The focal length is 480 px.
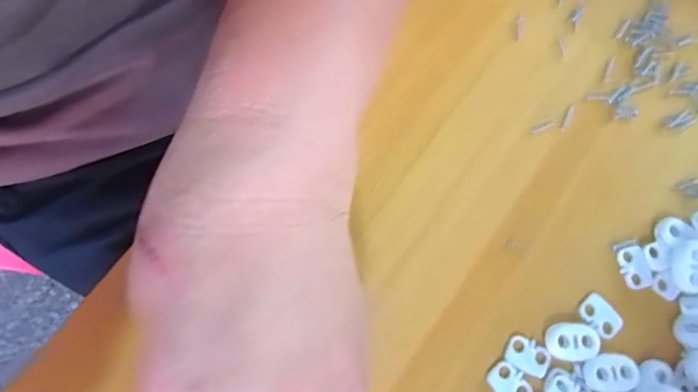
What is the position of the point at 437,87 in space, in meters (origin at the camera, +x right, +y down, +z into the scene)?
(0.041, -0.050, 0.221)

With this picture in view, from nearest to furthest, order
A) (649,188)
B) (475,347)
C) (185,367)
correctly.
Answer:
1. (185,367)
2. (475,347)
3. (649,188)

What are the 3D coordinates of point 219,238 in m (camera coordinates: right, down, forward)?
(-0.034, 0.011, 0.127)

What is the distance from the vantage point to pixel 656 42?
0.235m

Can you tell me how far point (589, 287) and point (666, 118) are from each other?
91 mm

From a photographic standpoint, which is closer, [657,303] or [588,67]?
[657,303]

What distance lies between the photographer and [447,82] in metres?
0.223

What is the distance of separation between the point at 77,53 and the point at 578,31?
9.19 inches

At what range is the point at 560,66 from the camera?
0.756ft

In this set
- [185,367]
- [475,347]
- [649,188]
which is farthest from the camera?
[649,188]

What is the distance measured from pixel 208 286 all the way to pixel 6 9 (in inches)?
5.72

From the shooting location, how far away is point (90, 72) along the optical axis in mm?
218

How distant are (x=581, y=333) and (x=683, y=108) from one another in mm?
121

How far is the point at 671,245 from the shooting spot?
8.24 inches

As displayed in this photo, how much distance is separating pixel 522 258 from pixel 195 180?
14.4cm

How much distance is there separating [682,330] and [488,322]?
81mm

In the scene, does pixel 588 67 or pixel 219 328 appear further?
pixel 588 67

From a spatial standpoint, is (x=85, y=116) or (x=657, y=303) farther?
(x=85, y=116)

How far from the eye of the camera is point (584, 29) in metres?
0.235

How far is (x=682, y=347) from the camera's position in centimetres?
20.1

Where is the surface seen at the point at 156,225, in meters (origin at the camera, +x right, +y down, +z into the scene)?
(-0.052, 0.008, 0.131)

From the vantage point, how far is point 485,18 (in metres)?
0.234

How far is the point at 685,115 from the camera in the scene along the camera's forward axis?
0.742 feet
